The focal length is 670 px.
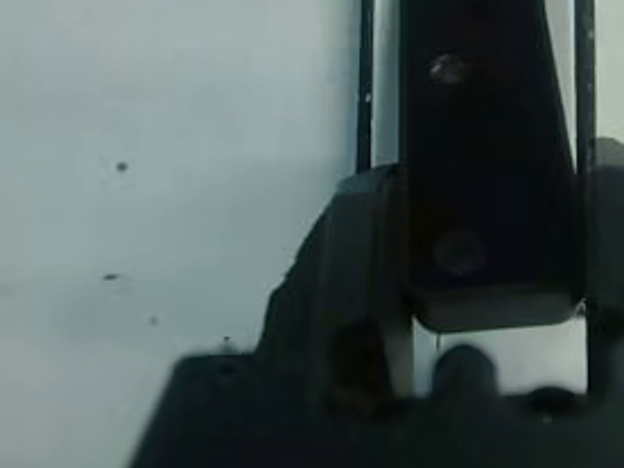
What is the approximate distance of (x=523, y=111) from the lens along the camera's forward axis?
0.348 ft

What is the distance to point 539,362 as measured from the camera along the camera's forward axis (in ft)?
0.453

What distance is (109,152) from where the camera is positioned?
17.3 centimetres

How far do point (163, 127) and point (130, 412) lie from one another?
65mm

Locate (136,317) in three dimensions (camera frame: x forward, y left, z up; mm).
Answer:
(168, 38, -19)

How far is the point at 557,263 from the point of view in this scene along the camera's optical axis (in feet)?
0.308

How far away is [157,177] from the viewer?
0.169 meters

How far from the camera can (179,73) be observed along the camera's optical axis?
0.170 m

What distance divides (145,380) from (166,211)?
38mm

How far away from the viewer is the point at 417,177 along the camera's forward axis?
0.106 metres

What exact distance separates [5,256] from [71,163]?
1.01 inches

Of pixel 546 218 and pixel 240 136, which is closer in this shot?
pixel 546 218

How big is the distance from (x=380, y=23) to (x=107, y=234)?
8.0cm

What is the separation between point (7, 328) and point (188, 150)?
0.057m

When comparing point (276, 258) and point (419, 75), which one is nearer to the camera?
point (419, 75)

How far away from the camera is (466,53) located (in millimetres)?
115

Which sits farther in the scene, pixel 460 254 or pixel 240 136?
pixel 240 136

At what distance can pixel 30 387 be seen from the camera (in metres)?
0.173

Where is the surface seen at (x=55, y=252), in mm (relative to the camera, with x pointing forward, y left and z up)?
(174, 57, -4)

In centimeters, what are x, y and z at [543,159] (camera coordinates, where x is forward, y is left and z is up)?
(10.1, -3.6, 1.2)

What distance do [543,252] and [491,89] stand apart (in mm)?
32
